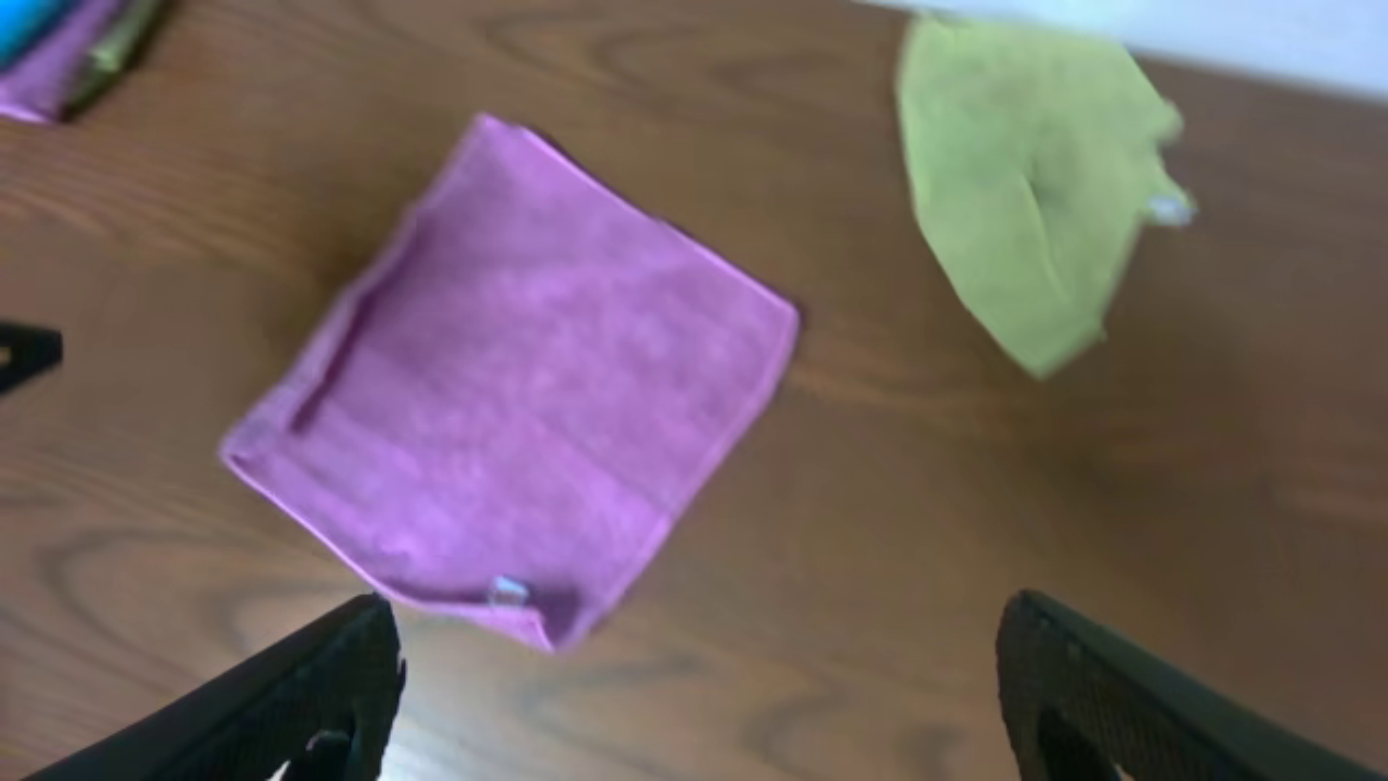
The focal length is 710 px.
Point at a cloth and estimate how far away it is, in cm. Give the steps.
Location: (499, 424)
Edge pixels: (371, 582), (657, 222)
Span in pixels = sqrt((657 - 371)^2 + (582 - 222)^2) = 460 px
True span ≈ 30.4 cm
Distance = focal length * true span / span in pixels = 710 * 30.4 / 460 = 46.9 cm
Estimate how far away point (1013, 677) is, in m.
0.091
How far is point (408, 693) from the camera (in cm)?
41.1
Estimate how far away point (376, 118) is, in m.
0.535
